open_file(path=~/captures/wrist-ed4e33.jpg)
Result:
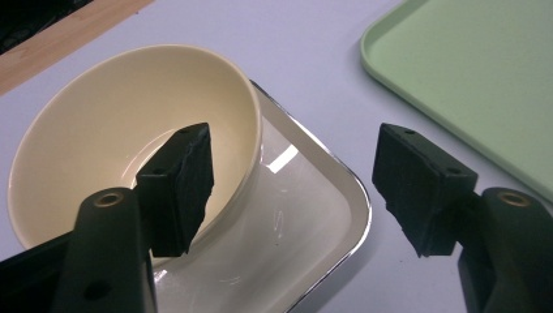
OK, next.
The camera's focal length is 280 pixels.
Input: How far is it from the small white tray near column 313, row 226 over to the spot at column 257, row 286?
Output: ~0.05 m
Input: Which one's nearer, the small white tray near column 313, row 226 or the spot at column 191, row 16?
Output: The small white tray near column 313, row 226
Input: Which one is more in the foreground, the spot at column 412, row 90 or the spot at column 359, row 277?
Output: The spot at column 359, row 277
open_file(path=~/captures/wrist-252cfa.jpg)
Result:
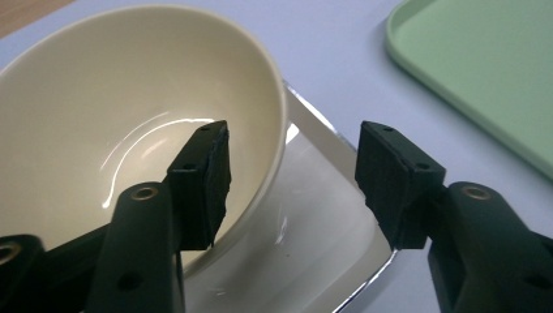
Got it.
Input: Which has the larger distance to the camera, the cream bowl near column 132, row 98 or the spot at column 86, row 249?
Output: The cream bowl near column 132, row 98
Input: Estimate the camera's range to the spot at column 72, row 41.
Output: ~0.13 m
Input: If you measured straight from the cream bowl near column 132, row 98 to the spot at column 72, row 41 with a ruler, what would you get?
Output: ~0.04 m
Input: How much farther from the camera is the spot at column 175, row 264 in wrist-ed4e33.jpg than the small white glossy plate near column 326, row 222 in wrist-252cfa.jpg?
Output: 0.02 m
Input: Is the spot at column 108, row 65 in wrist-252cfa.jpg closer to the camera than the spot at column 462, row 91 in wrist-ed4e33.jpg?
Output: Yes
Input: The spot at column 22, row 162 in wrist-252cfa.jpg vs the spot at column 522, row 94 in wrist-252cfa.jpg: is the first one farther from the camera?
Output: No
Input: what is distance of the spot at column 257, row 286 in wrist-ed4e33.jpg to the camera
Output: ~0.16 m
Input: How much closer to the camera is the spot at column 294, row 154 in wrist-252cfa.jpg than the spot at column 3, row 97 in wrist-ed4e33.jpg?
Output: 0.09 m
